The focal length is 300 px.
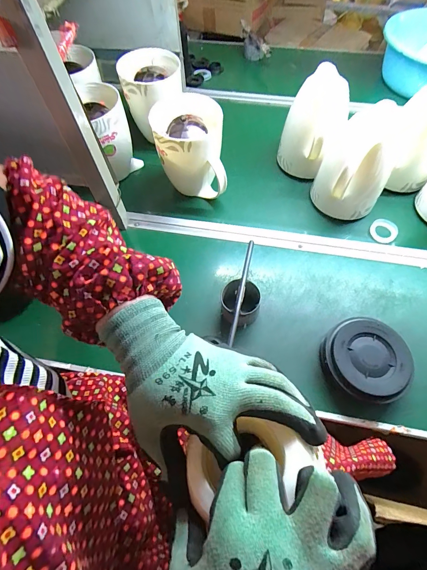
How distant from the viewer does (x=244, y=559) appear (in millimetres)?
172

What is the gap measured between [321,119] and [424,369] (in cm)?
51.7

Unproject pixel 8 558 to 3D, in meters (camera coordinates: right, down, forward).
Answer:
(-0.121, 0.161, 0.186)

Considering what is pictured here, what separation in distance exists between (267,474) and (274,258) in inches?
19.43

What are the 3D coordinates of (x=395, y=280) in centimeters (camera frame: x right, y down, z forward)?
(38.3, -0.9, 62.8)

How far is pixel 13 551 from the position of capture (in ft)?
0.621

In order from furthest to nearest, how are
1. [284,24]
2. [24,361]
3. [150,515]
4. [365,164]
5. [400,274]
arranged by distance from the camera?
[284,24] → [400,274] → [365,164] → [150,515] → [24,361]

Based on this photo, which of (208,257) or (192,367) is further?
(208,257)

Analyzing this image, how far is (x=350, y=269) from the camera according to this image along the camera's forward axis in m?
0.640

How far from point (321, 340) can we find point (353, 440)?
0.561 feet

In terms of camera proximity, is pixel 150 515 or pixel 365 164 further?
pixel 365 164

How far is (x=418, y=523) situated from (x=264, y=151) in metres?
0.780

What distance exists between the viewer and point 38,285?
28.1 cm

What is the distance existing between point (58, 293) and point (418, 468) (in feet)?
2.959

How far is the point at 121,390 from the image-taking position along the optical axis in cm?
44.4

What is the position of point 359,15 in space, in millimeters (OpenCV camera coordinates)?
(947, -1745, 1873)

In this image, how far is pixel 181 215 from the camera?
698 millimetres

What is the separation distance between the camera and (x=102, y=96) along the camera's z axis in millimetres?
579

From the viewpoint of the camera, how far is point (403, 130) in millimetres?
586

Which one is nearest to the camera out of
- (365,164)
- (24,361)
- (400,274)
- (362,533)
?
(362,533)

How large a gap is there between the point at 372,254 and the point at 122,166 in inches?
23.49

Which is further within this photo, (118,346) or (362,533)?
(118,346)

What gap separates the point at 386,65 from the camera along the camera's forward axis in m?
0.891
